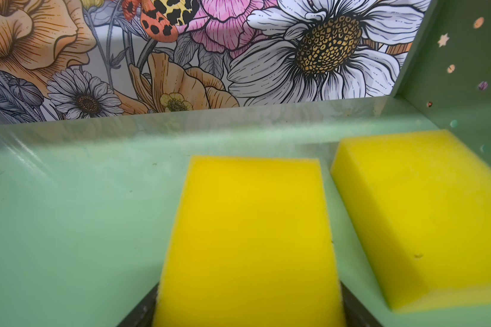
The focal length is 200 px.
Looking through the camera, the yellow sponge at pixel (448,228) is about 85mm away.
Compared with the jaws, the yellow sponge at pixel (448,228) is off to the right.
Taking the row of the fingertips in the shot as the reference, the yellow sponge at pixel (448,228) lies above it.
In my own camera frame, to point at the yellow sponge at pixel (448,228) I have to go up.
